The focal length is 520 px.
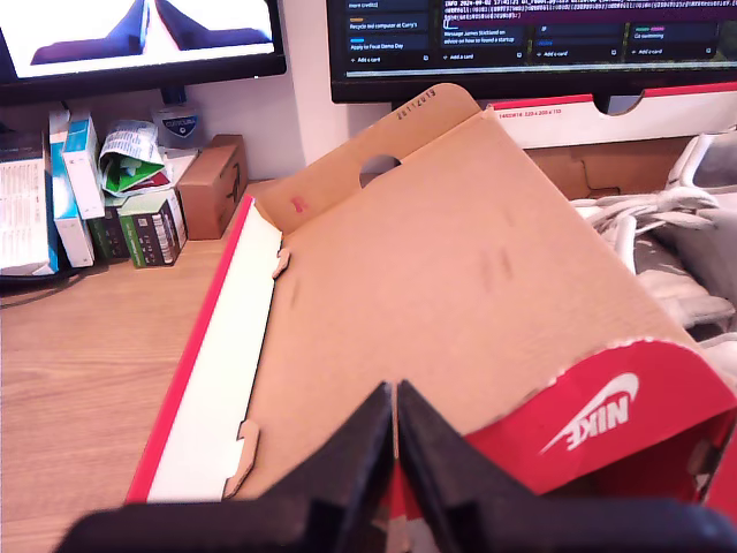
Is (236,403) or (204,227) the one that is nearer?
(236,403)

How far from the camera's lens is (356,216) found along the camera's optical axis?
39.6cm

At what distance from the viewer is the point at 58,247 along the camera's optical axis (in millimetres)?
408

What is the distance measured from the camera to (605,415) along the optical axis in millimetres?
143

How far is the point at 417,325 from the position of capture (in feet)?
0.794

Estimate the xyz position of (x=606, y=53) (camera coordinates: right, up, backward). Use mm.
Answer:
(190, 198, -443)

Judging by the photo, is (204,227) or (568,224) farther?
(204,227)

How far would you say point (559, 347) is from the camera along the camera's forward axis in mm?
180

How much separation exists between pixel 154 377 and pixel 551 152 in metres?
0.348

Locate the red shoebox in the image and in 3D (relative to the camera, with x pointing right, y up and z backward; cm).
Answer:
(461, 288), at (3.7, -0.1, -24.2)

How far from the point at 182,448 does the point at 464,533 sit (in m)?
0.200

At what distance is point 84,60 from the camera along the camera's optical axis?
43.7cm

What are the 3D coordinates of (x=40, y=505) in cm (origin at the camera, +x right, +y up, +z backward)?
(-16.2, -10.4, -24.9)

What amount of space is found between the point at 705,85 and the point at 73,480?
50.9 cm

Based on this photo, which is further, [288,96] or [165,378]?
[288,96]

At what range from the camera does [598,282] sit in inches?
7.59

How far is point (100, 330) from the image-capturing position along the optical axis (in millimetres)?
366

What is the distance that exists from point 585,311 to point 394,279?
4.76 inches
